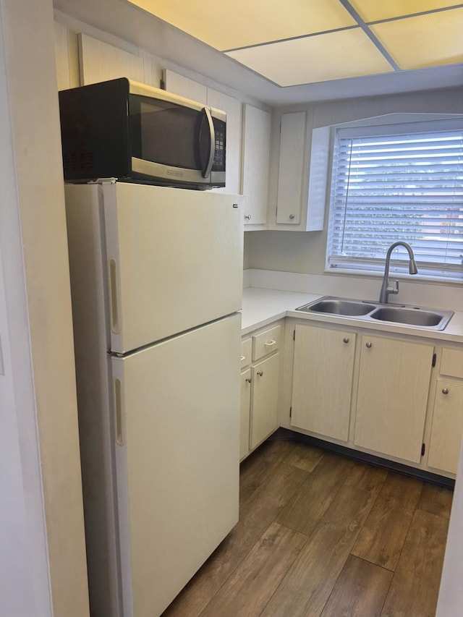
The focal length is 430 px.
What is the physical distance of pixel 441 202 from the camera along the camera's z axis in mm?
2680

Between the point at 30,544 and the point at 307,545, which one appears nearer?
the point at 30,544

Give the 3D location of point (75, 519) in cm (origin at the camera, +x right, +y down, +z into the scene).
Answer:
(-46, 62, 128)

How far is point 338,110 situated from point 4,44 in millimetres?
2164

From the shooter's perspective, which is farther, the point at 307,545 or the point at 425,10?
the point at 307,545

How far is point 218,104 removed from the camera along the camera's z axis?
2283mm

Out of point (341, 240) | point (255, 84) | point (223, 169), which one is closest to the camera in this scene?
point (223, 169)

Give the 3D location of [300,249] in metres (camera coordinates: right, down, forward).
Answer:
(0.51, -0.43, 3.17)

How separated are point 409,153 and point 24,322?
2539 mm

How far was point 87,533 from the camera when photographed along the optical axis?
1.44 m

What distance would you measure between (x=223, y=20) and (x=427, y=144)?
1704 millimetres

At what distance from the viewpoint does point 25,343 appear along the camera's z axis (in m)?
1.08

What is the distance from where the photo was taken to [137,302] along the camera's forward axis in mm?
1247

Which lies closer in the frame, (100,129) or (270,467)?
(100,129)

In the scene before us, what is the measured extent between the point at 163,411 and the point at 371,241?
2099mm

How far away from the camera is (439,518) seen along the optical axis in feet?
7.04

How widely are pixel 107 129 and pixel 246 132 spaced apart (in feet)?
4.81

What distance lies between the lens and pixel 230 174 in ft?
8.14

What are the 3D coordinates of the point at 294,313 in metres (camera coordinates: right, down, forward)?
(0.38, 0.03, 2.59)

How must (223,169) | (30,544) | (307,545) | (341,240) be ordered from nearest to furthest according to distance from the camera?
1. (30,544)
2. (223,169)
3. (307,545)
4. (341,240)

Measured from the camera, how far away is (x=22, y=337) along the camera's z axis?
3.54 ft

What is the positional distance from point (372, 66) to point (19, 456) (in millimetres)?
2095

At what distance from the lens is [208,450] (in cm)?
169
